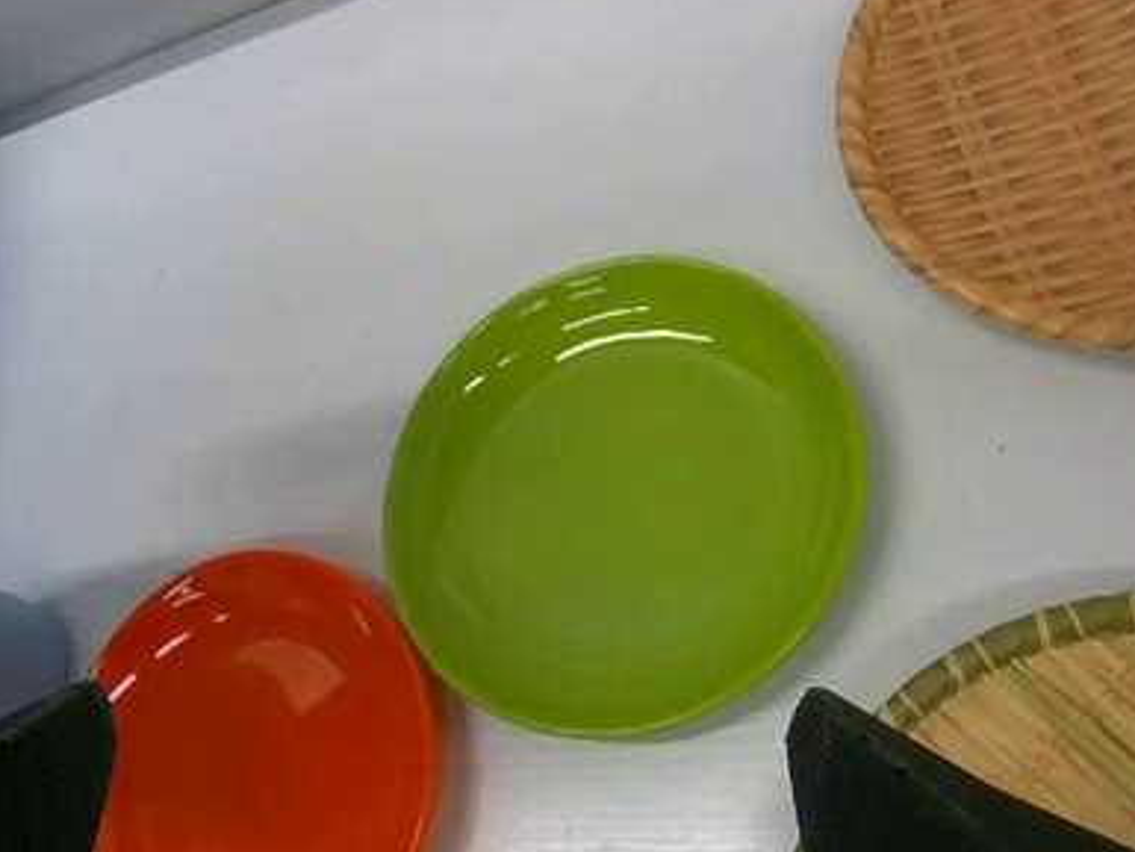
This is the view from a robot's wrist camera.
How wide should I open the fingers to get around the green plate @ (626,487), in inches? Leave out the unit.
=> 5.9
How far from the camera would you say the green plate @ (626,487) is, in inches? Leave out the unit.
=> 14.0
